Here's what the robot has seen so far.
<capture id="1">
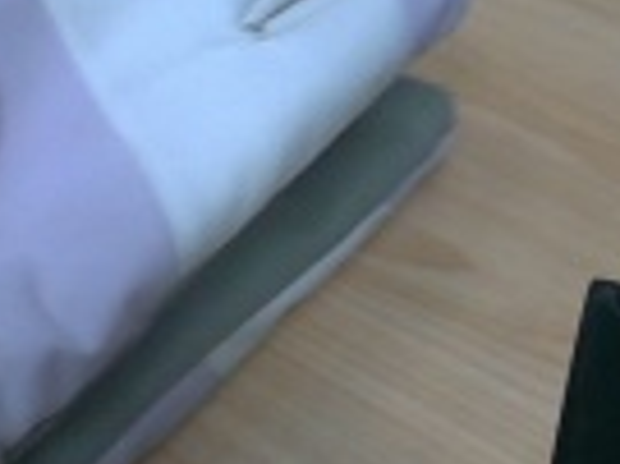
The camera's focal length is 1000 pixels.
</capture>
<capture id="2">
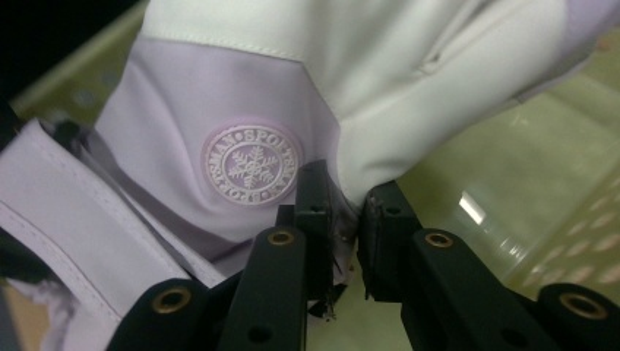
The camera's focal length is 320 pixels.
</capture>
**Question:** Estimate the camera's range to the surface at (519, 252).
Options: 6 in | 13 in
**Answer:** 6 in

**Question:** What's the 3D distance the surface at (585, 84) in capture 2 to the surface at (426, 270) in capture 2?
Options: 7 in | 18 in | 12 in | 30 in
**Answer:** 7 in

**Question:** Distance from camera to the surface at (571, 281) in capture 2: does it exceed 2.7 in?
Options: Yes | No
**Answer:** Yes

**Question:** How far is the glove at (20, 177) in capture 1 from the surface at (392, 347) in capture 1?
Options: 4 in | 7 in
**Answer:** 4 in

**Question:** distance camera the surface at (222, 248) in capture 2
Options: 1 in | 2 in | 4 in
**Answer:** 4 in

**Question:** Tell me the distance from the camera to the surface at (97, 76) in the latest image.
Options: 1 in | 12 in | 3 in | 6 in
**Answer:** 6 in

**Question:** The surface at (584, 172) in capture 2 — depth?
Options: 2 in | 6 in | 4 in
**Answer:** 6 in

